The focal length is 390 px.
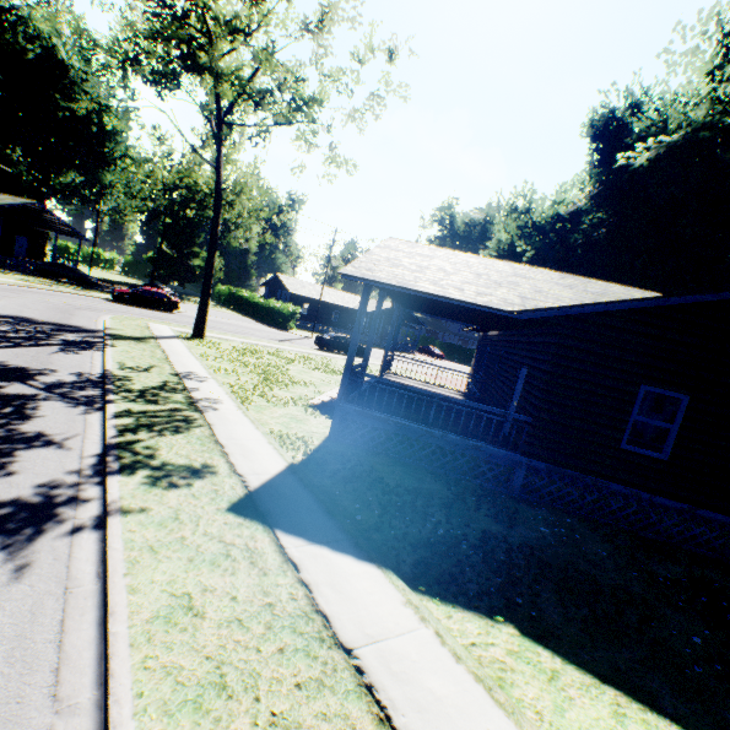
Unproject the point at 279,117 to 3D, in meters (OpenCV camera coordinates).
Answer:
(-4.48, -12.85, 20.34)

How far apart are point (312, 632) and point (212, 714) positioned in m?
1.25

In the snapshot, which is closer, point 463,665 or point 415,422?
point 463,665

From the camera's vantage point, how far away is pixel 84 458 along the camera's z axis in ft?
22.1

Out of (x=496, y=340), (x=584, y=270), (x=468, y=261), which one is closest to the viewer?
(x=468, y=261)

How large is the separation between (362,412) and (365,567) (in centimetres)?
529

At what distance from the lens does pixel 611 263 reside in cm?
2170

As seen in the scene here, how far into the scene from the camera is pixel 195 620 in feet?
13.1

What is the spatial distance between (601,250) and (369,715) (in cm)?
2499

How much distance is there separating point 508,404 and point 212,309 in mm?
43295

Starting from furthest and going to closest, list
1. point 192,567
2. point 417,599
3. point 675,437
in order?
1. point 675,437
2. point 417,599
3. point 192,567

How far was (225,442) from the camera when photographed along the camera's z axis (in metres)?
8.69

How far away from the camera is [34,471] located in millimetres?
5992

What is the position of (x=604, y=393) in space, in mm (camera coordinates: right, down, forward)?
(5752, 683, 9566)

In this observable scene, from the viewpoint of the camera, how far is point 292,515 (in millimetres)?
6408

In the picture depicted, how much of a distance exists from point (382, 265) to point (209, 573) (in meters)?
8.76

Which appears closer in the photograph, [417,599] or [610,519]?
[417,599]

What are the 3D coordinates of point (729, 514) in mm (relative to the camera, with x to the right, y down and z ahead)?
(8441, 3476, 9250)

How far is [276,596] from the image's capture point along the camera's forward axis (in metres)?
4.58

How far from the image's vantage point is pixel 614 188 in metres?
20.9

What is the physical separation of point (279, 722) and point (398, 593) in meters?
2.28

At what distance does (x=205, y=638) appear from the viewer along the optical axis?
3.81m

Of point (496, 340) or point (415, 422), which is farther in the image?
point (496, 340)
